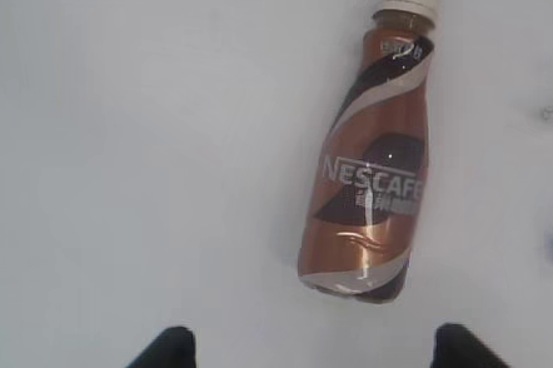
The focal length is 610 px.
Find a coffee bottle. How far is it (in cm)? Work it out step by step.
Location: (372, 177)
Edge pixels: (330, 128), (428, 148)
Apparent size = sqrt((428 - 330)**2 + (148 - 128)**2) = 100 px
True size ~ 5.1 cm
Depth = focal length * true size / apparent size = 610 * 5.1 / 100 = 31.1 cm
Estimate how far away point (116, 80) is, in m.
0.350
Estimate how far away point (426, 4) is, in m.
0.312
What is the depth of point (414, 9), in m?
0.311
